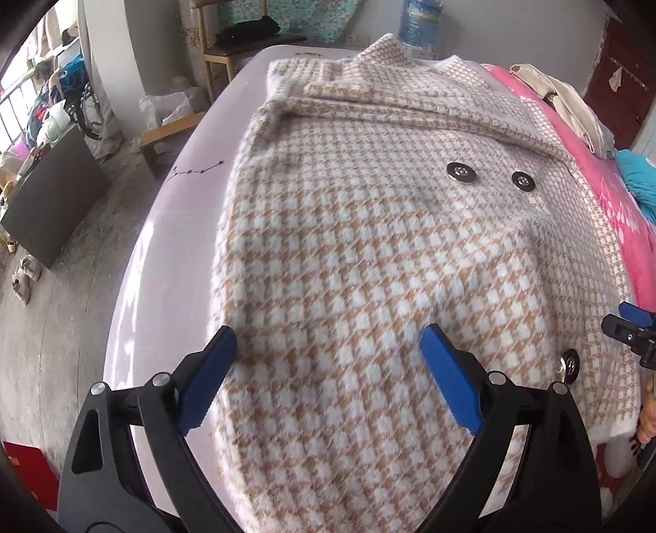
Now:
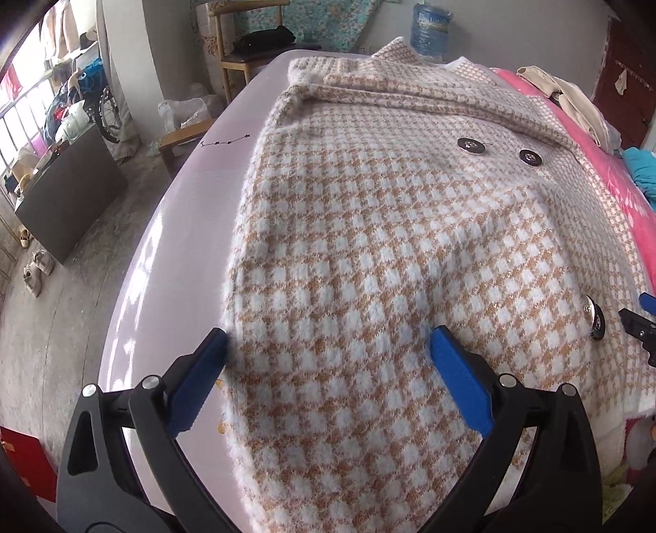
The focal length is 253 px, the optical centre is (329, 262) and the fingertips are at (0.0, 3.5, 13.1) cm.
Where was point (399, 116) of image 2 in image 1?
[385, 134]
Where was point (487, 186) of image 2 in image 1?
[475, 230]
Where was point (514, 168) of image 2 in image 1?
[505, 199]
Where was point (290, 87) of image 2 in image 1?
[267, 103]
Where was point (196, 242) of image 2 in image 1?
[175, 295]
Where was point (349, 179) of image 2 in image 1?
[327, 229]
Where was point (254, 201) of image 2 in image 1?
[229, 261]
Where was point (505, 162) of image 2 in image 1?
[496, 193]
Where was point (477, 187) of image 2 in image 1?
[464, 231]
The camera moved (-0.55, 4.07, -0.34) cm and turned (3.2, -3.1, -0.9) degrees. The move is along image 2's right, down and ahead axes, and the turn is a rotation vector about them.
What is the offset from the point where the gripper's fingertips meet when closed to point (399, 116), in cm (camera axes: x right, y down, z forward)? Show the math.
Same point in image 1: (385, 134)
Lens distortion: too large to triangulate
Depth by eye ~ 21.8 cm
Right of the camera ~ 7.0 cm
Down from the camera ~ -14.7 cm
Offset = (right, down, depth) - fingertips = (7.0, -14.7, 21.8) - (0.0, 3.5, 13.1) = (7.0, -18.2, 8.7) cm
Would the fingertips close on that exact spot? no
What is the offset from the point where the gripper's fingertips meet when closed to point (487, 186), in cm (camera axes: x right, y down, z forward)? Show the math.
Same point in image 1: (475, 230)
Lens distortion: too large to triangulate
Depth by eye ~ 14.1 cm
Right of the camera ~ 10.6 cm
Down from the camera ~ -5.1 cm
Offset = (right, down, depth) - fingertips = (10.6, -5.1, 14.1) - (0.0, 3.5, 13.1) = (10.6, -8.6, 1.0) cm
Would the fingertips close on that exact spot? no
